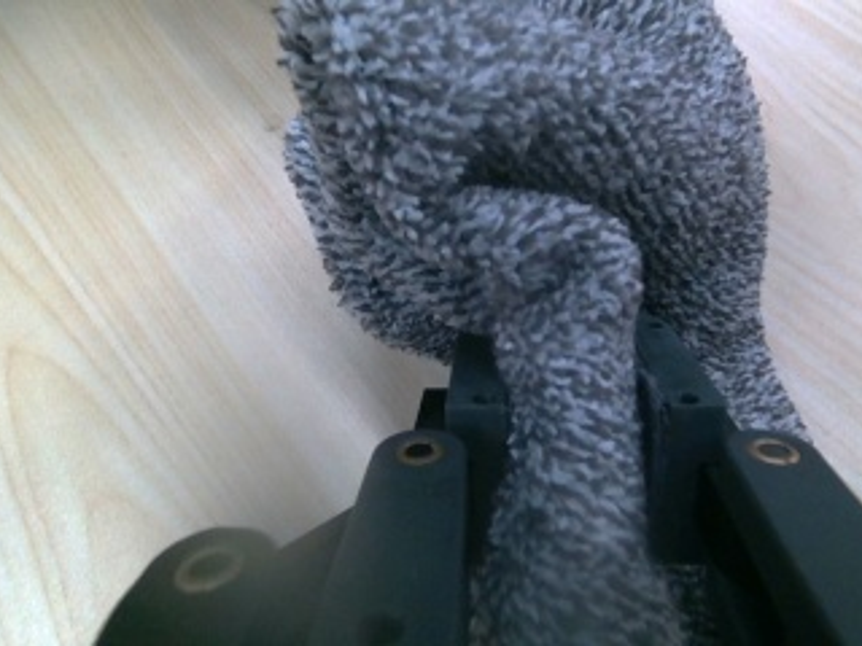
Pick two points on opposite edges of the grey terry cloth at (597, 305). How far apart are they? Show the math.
Real size ≈ 6.7 cm
Edge pixels: (381, 337), (759, 282)
Apparent size = √((759 - 381)² + (337 - 282)²) = 382 px
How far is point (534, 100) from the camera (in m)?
0.078
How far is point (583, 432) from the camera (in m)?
0.075
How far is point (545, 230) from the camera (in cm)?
7.9
